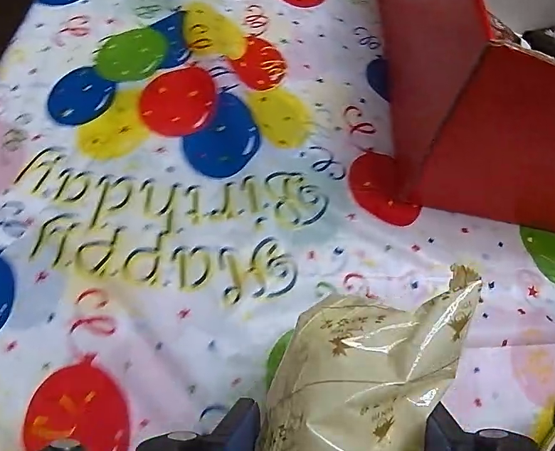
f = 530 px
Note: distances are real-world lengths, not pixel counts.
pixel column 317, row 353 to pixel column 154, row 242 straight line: 5.0 in
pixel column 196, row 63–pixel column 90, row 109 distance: 2.6 in
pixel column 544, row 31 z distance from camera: 15.0 in
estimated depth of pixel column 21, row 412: 7.3 in
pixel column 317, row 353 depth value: 5.0 in
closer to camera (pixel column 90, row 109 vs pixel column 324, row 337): Pixel column 324, row 337
